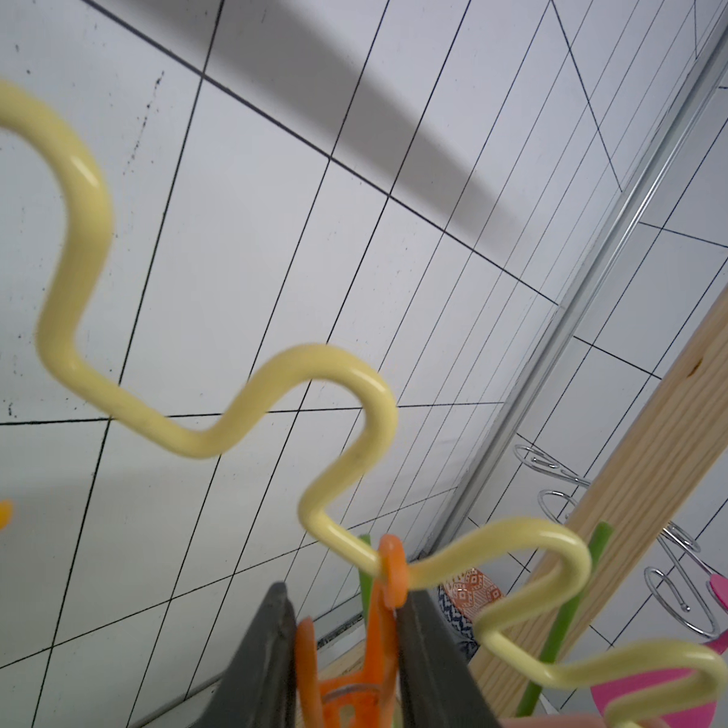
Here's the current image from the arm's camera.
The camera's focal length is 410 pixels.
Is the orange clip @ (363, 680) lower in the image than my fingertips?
yes
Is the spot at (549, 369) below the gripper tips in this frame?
no
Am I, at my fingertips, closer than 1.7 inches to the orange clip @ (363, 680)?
yes
